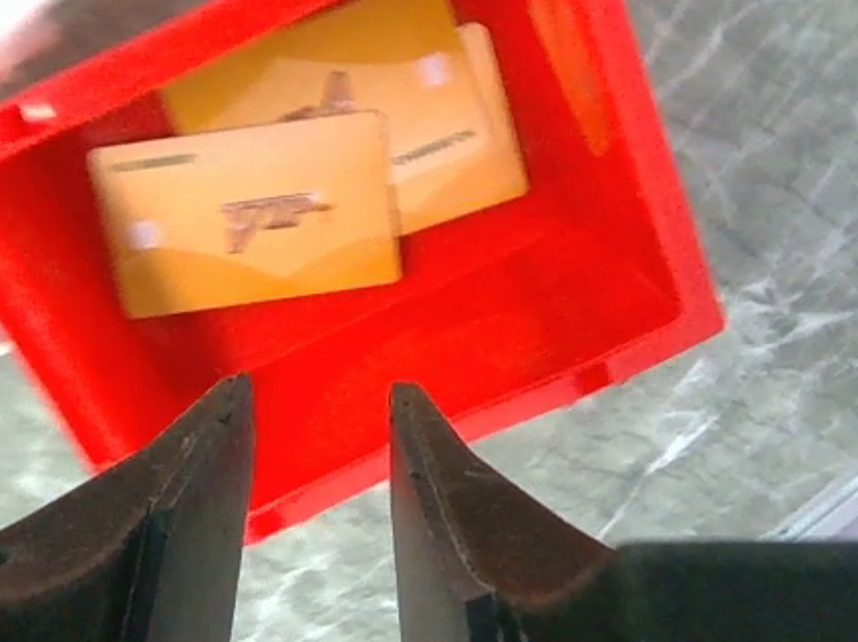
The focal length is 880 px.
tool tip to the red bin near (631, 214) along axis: 7.0cm
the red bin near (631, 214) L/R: right
